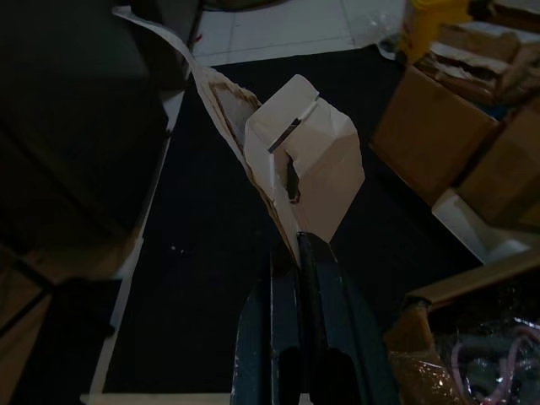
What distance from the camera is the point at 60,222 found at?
0.886 metres

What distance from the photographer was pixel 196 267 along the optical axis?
0.912m

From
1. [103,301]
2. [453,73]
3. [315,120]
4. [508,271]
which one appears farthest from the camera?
[103,301]

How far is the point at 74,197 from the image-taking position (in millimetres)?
817

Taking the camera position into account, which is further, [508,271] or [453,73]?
[453,73]

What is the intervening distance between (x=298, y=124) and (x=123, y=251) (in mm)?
966

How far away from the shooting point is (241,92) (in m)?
0.130

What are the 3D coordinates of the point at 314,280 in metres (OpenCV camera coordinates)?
(0.010, 0.018, 0.079)

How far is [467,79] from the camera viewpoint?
71.1 cm

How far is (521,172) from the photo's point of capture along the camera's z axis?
0.638m

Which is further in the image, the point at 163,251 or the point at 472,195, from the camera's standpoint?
the point at 163,251

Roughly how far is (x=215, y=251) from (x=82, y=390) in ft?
1.392

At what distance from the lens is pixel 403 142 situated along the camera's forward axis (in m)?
0.865

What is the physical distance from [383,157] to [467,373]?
65.1cm

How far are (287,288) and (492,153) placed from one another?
0.758m

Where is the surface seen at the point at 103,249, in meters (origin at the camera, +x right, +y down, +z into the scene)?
(-0.482, 0.142, 0.995)

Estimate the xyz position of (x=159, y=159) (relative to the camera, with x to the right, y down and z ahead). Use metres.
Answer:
(-0.374, -0.135, 1.168)

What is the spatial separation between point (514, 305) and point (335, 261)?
455 mm

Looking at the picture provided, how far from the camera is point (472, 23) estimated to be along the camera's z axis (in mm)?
779

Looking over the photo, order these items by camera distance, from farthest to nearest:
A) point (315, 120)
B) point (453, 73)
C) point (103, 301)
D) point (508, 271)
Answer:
point (103, 301) > point (453, 73) > point (508, 271) > point (315, 120)

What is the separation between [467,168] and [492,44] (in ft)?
0.814

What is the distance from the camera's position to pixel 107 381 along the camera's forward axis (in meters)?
0.776
